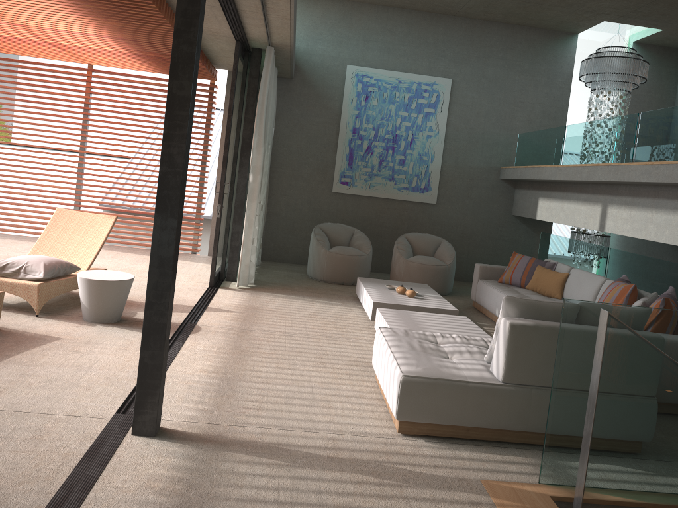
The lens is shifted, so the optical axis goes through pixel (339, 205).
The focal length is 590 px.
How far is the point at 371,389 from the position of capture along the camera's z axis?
4.13m

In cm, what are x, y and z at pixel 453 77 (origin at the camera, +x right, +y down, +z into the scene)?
(187, -209, 954)

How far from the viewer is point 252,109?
7.31 m

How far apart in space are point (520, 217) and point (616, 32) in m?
3.48

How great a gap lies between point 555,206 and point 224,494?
6.75 metres

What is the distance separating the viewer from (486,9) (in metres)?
8.97

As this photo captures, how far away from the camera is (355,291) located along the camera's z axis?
24.3 ft

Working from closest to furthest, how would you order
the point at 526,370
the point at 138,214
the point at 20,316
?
the point at 526,370
the point at 20,316
the point at 138,214

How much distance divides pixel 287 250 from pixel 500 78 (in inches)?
177

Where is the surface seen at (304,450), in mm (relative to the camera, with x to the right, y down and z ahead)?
(-184, 1302, 3104)

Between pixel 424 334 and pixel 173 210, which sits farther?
pixel 424 334

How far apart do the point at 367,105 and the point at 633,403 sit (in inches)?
275

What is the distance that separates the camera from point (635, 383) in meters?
3.05

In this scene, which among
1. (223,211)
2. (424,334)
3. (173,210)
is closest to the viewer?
(173,210)

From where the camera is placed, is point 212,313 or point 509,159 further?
point 509,159

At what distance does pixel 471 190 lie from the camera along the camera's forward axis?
9.67m

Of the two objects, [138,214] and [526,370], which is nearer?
[526,370]

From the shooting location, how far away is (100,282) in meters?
4.91

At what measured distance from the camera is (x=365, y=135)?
31.0 feet

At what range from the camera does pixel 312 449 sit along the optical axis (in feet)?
10.2

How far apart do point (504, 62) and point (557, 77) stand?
921mm

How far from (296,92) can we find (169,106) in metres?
6.52

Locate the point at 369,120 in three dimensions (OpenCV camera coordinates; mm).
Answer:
(486, -1370, 9436)
